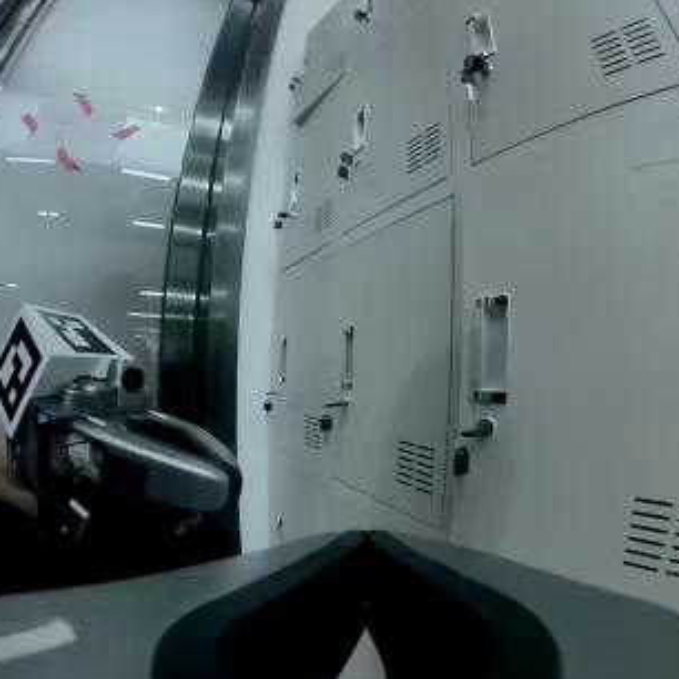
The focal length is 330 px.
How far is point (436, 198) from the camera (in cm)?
42.3
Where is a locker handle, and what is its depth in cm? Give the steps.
Position in the image: (491, 338)
Endpoints: (488, 403), (492, 294)
Apparent size = sqrt((492 - 488)**2 + (403 - 294)**2) = 109 px
Physical size ~ 11.7 cm
Distance from the camera = focal length * physical size / apparent size = 330 * 11.7 / 109 = 35.4 cm
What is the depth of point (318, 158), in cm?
70.5
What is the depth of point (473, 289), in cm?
37.2
